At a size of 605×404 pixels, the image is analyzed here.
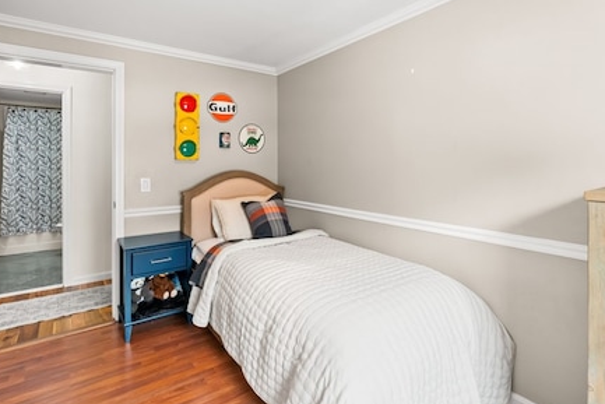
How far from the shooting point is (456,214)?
211 centimetres

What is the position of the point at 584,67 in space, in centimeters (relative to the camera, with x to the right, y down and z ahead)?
(130, -62, 159)

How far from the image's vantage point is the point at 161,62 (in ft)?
9.69

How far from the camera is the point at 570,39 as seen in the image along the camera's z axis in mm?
1626

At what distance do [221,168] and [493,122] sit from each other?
2380mm

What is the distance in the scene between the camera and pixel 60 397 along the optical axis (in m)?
1.95

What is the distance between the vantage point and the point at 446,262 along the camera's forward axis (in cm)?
217

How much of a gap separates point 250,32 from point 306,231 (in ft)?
5.58

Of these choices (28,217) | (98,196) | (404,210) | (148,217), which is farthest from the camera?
(28,217)

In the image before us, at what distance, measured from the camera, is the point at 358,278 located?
6.38 feet

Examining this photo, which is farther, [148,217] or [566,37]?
[148,217]

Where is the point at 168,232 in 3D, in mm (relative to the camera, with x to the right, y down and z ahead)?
(-1232, 273, 3101)

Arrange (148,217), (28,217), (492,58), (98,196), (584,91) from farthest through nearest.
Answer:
(28,217), (98,196), (148,217), (492,58), (584,91)

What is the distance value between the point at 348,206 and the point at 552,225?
4.70ft

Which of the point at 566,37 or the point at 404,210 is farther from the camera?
the point at 404,210

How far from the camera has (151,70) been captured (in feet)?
9.57

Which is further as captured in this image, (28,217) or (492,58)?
(28,217)

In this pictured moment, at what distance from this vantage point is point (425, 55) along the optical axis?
2215 mm

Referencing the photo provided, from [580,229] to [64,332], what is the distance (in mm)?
3431

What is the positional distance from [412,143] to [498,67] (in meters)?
0.66

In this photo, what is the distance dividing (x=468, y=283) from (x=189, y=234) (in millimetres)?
2253

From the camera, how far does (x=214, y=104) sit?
10.7ft

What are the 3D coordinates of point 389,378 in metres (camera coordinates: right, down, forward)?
(0.34, 0.68, 1.39)
